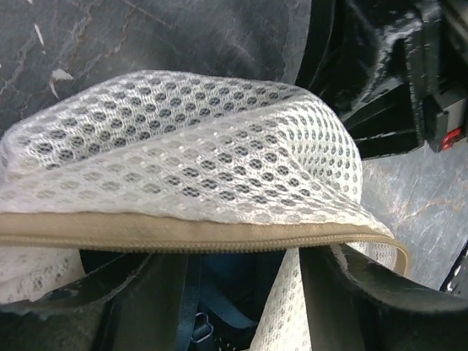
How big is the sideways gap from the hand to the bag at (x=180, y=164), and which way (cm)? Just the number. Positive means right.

-1.6

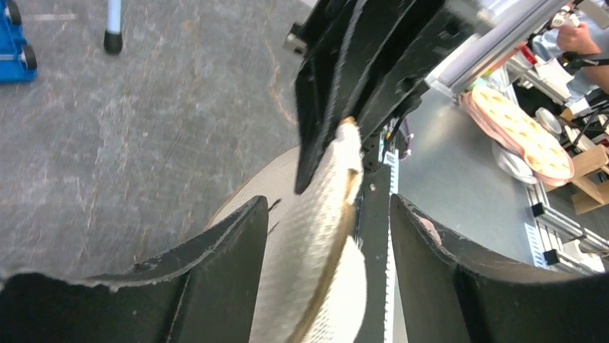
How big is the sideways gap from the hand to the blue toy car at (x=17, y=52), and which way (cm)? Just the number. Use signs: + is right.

-31.4

